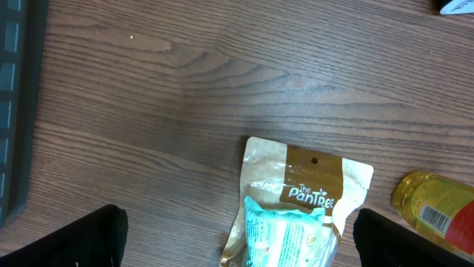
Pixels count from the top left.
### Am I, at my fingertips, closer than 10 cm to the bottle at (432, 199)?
No.

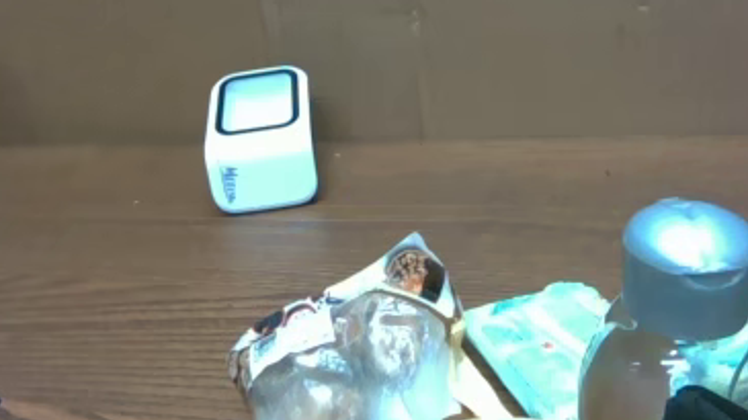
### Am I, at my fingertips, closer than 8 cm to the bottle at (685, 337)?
No.

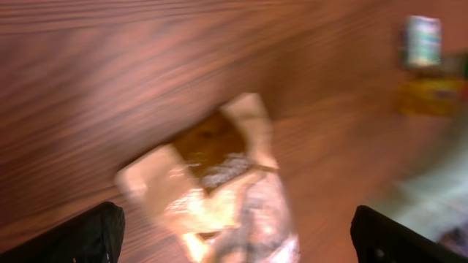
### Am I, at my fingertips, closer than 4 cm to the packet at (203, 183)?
No.

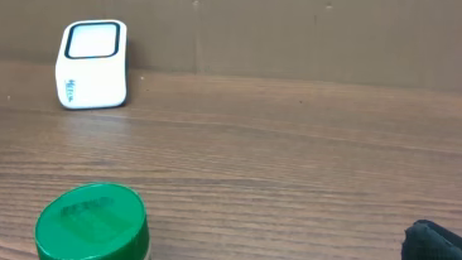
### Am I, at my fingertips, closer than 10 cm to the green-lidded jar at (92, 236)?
No.

